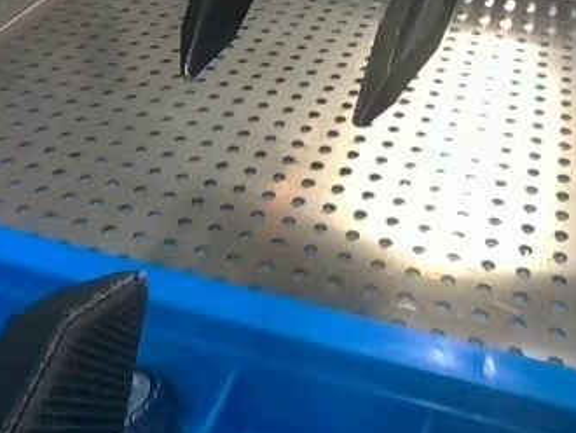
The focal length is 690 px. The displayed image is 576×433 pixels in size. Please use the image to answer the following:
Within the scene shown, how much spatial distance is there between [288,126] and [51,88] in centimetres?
14.5

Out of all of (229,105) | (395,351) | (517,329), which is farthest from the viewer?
(229,105)

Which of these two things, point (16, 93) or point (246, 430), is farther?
point (16, 93)

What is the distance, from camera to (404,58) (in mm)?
212

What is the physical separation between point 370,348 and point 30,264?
10.8 centimetres

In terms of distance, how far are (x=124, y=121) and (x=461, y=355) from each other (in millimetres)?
251

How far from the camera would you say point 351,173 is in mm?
335

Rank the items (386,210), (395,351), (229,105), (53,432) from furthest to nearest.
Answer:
(229,105) → (386,210) → (395,351) → (53,432)

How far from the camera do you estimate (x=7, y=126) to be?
1.224 ft

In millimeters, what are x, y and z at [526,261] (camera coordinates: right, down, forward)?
(101, 19, 288)

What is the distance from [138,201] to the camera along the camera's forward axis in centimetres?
32.1

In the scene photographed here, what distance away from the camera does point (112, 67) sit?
0.424 metres

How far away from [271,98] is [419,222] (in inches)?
5.05

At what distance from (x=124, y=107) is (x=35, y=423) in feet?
1.104

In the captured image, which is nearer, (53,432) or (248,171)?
(53,432)

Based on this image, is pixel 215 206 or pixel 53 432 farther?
pixel 215 206

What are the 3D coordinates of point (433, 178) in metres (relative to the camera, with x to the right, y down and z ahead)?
(0.071, -0.018, 0.333)

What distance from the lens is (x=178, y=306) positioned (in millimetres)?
201

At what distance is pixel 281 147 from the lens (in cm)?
35.2

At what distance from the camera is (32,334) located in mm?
78

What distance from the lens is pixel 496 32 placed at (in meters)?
0.455

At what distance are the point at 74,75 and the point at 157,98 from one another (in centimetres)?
6.3

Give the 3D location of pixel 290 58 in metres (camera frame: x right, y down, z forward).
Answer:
(0.001, -0.098, 0.428)
